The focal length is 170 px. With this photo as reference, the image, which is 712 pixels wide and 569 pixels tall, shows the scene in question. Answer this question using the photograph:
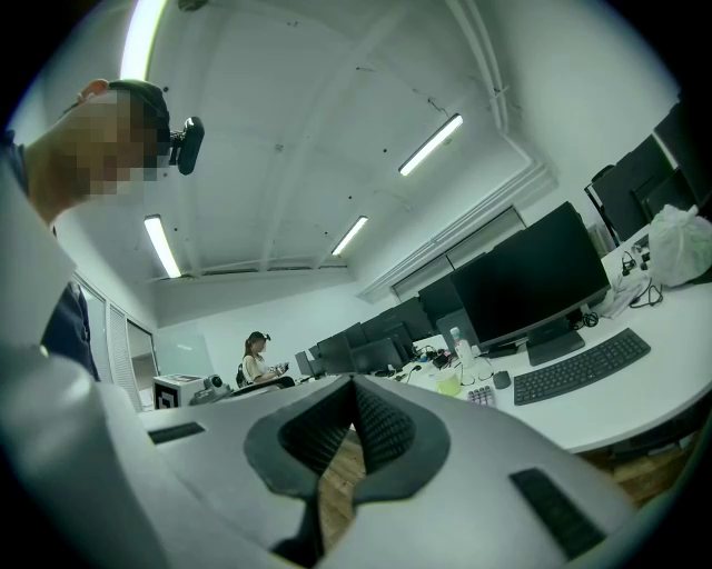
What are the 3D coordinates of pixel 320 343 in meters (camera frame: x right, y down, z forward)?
(-0.330, 0.523, 1.526)

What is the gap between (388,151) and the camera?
2325 mm

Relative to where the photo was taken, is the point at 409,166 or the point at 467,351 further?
the point at 409,166

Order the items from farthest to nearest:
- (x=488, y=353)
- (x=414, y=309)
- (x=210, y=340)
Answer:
(x=210, y=340), (x=414, y=309), (x=488, y=353)

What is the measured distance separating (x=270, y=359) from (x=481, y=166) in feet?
17.81

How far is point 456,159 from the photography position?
2.51m

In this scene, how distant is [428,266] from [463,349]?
3540 mm

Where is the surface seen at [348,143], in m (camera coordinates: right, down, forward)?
(-0.107, -2.125, 2.022)

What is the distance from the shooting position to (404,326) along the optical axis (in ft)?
4.21

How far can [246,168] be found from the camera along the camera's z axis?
175.2 centimetres

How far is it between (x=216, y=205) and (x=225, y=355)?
2604 mm

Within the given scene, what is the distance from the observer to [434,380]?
72.4cm

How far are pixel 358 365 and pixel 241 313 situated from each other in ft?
9.53

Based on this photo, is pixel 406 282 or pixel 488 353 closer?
pixel 488 353

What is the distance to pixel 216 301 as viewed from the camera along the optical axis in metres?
2.90

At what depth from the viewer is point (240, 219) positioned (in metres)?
2.44

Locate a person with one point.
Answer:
[258, 358]

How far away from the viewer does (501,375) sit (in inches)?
17.57
